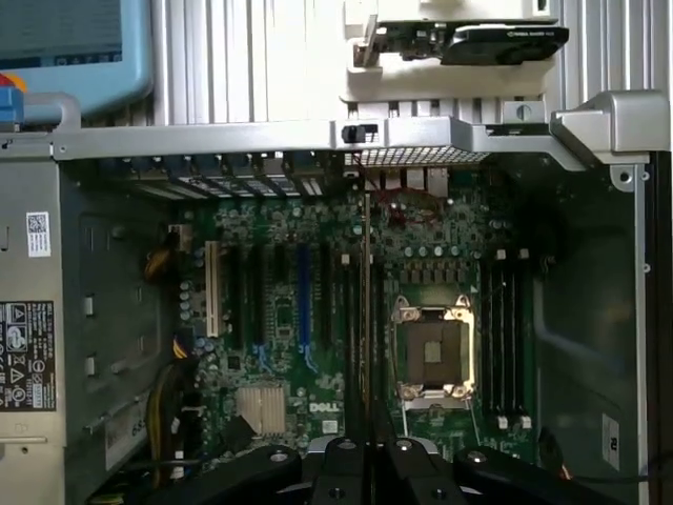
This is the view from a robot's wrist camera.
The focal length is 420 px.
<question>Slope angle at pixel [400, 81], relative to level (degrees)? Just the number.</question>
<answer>19</answer>
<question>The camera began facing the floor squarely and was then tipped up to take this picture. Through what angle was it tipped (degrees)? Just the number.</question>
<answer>1</answer>
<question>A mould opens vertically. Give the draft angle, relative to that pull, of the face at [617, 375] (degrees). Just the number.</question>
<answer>5</answer>
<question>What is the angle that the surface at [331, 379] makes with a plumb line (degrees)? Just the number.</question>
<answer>89</answer>
